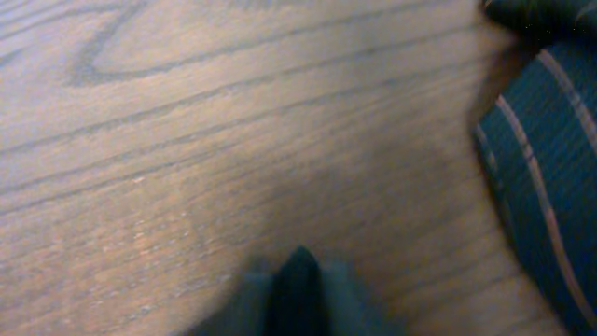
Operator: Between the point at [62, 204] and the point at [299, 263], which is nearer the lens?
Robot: It's the point at [299, 263].
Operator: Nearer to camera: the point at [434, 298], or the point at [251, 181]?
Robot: the point at [434, 298]
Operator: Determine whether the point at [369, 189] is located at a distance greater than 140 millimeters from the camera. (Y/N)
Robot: N
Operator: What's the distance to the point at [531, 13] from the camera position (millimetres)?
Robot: It's 99 millimeters away.
